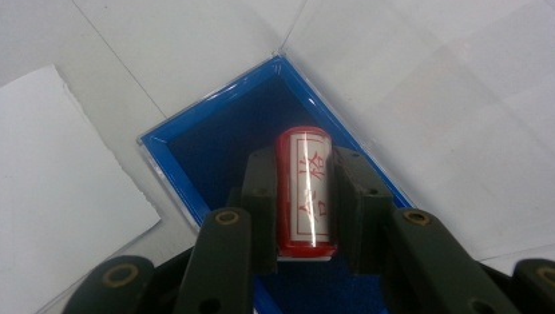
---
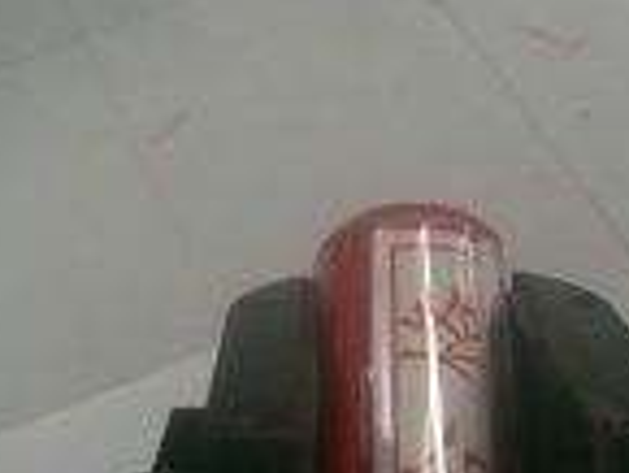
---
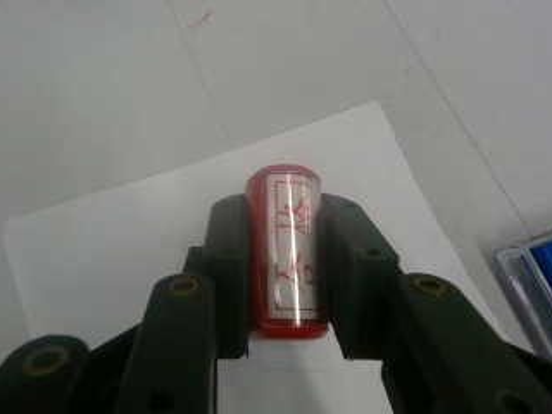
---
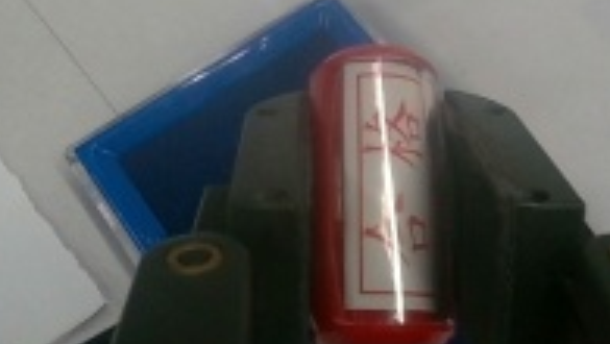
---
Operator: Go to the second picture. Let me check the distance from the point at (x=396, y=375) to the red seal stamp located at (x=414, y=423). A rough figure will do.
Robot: 5mm
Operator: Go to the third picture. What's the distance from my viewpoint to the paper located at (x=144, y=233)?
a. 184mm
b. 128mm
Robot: b
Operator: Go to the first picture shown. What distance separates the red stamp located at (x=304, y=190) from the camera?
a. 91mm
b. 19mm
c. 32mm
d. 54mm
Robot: a
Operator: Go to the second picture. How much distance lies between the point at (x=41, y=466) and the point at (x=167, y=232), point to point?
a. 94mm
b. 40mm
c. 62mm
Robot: c
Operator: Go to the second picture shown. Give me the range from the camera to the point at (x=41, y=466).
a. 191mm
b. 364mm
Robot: a
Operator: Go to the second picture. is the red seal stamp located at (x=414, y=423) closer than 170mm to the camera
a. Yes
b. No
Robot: a
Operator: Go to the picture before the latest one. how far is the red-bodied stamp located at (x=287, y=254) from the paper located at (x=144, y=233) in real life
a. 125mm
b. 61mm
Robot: b
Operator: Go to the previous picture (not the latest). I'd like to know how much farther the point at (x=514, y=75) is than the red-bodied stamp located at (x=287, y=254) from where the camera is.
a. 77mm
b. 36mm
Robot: a
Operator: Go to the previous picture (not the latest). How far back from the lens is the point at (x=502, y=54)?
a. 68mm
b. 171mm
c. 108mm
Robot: b
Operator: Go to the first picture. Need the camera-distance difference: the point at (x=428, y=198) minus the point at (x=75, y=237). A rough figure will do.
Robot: 21mm
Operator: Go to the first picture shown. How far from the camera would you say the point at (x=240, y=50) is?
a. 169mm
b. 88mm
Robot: a
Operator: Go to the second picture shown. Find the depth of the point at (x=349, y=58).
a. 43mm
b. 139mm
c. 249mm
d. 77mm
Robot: c
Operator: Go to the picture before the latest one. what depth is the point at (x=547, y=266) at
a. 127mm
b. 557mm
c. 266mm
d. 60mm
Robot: a
